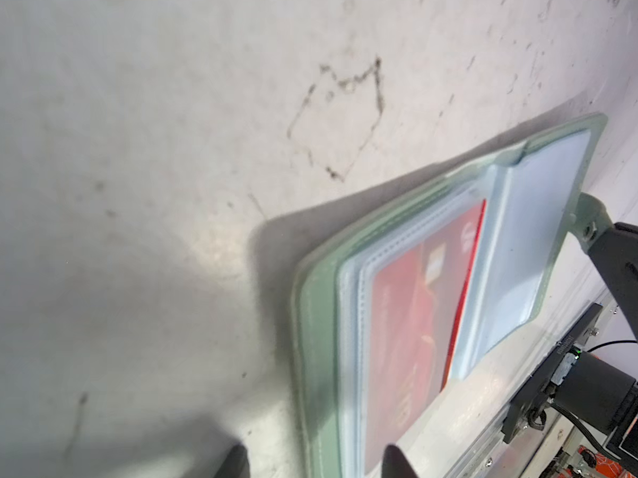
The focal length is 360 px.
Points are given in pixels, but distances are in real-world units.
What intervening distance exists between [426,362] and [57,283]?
121 millimetres

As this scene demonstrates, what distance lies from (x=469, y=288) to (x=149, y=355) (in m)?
0.111

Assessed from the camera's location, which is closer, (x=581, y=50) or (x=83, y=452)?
(x=83, y=452)

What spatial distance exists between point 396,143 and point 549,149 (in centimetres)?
8.0

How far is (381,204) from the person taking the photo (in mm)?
86

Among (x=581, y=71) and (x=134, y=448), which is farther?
(x=581, y=71)

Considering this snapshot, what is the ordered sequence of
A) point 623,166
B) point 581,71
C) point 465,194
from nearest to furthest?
1. point 465,194
2. point 581,71
3. point 623,166

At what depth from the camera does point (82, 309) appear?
0.052 metres

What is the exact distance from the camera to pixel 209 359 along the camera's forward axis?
7.0cm

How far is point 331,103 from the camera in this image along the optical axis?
67 millimetres

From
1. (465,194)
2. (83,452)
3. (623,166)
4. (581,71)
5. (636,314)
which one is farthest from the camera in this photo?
(623,166)

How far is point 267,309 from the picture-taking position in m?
0.075

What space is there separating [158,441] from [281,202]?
52 mm

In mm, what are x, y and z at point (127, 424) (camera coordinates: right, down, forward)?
(-36, 32, 64)

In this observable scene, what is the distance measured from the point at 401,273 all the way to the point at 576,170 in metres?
0.110

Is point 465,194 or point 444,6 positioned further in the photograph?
point 465,194

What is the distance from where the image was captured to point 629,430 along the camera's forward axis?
1.115 ft

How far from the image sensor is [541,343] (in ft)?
1.026

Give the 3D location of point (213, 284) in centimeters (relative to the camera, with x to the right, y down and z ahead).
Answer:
(-1.9, 0.8, 6.5)

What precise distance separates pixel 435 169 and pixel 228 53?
0.199 feet

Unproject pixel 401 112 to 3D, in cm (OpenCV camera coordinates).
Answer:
(1.8, -2.5, 7.8)

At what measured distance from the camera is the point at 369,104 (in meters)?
0.072

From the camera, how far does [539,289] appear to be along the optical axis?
0.190 metres
